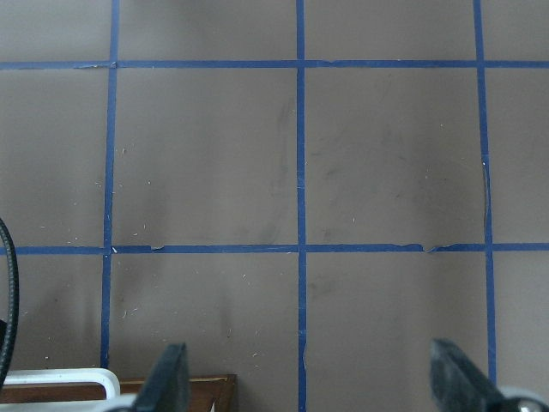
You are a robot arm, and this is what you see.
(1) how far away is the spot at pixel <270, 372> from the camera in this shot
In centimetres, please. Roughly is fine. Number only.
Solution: 49
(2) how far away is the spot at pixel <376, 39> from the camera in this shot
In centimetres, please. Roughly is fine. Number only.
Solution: 52
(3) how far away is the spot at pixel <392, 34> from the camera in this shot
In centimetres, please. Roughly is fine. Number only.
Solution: 52
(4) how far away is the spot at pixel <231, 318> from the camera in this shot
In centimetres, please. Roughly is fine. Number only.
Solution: 49
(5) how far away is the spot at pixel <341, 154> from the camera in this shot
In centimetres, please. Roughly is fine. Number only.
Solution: 51
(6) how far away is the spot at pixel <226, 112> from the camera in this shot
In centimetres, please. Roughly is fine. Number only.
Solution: 51
